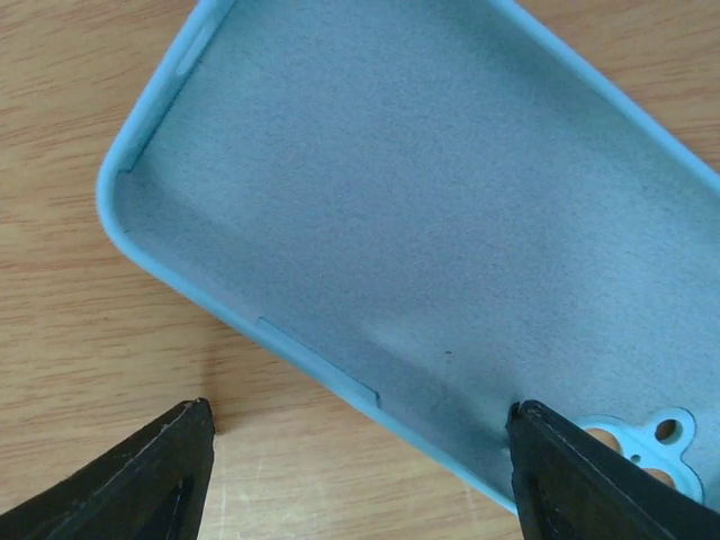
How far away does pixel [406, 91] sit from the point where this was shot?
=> 8.6cm.
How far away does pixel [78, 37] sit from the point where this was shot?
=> 8.8cm.
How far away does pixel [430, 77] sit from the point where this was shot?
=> 8.5cm.
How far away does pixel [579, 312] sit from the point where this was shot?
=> 9.4cm.
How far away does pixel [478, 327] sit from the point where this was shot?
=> 9.5cm.
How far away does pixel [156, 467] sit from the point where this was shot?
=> 7.1cm.
